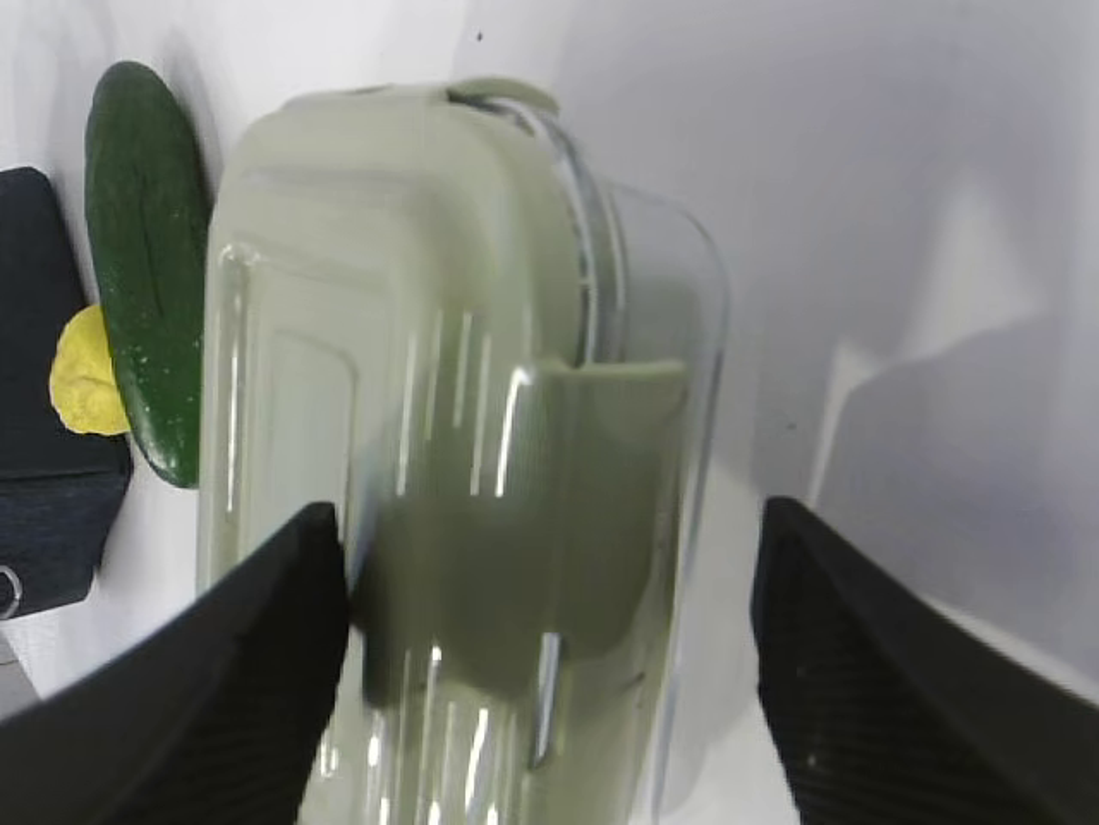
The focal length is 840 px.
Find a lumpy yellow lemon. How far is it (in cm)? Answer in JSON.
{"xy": [86, 396], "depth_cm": 33.1}
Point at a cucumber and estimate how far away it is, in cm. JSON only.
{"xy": [146, 198], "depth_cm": 29.9}
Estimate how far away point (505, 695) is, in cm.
10.4
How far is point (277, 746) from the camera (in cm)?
9.3
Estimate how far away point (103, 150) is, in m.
0.310
